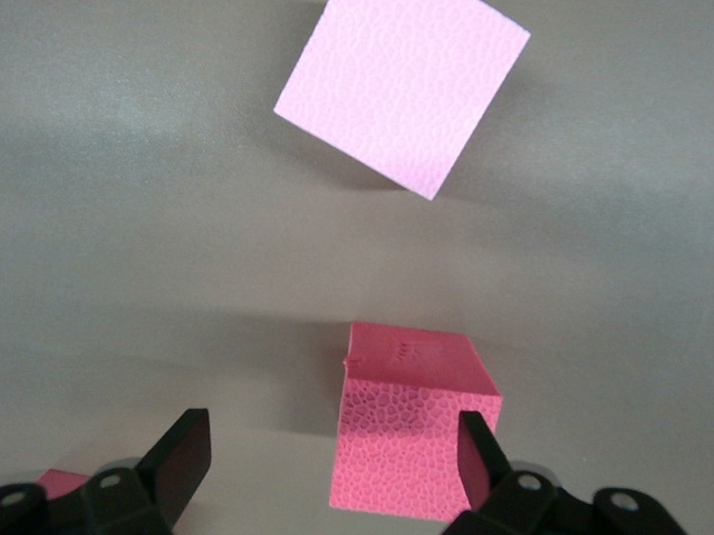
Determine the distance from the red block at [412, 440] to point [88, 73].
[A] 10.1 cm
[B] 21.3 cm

B

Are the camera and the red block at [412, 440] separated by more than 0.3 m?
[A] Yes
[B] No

B

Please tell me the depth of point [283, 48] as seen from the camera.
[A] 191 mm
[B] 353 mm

A

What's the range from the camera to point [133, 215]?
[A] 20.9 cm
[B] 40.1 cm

A

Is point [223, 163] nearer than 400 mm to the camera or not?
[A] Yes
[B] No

A

